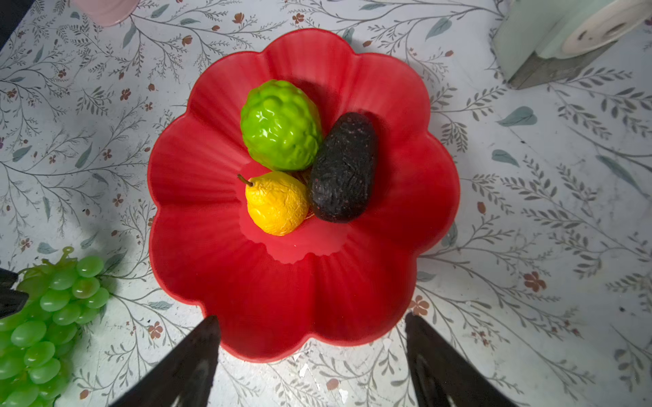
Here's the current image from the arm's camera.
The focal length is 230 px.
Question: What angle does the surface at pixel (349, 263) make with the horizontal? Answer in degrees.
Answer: 34

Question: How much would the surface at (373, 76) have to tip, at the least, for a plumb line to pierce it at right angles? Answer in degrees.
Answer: 50

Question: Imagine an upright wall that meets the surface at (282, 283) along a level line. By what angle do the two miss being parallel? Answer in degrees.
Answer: 57

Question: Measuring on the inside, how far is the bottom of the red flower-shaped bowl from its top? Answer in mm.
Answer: 48

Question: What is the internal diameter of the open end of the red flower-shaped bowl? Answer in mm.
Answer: 237

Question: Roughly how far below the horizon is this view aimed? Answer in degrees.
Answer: 76

